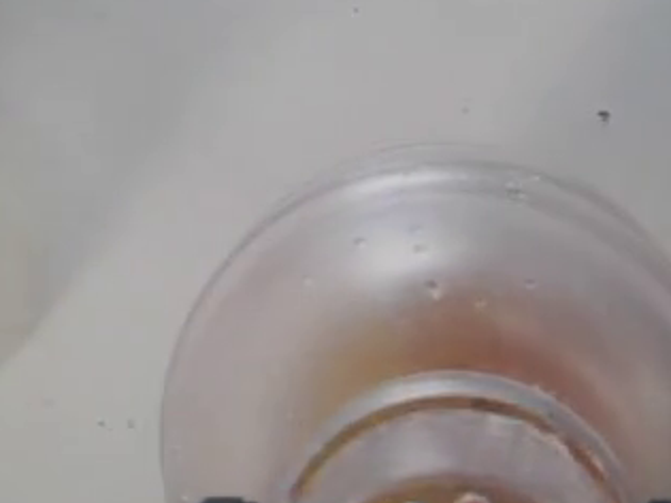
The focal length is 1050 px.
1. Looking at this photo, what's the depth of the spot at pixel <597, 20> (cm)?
about 36.5 centimetres
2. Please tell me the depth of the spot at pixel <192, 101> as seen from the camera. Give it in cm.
about 37.2 centimetres
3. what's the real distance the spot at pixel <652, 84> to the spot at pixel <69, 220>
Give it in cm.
about 20.7 centimetres
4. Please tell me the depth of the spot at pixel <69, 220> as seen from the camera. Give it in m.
about 0.371 metres
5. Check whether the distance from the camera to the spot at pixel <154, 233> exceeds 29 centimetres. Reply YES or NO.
YES
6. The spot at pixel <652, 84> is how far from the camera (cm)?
about 36.1 centimetres
